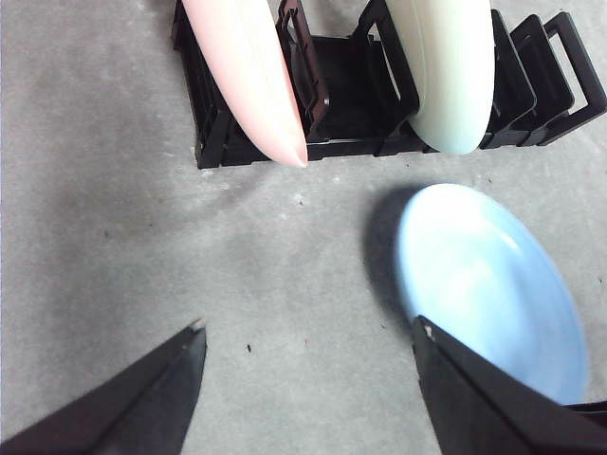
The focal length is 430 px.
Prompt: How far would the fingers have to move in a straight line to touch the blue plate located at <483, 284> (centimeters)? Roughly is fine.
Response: I estimate 32 centimeters.

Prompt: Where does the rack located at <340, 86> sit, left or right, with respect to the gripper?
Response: Going by the photo, right.

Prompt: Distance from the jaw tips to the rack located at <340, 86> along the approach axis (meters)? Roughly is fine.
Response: Approx. 0.31 meters.

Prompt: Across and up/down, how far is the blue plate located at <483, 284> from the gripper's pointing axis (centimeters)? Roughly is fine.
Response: Go 16 centimeters to the right and 12 centimeters down.

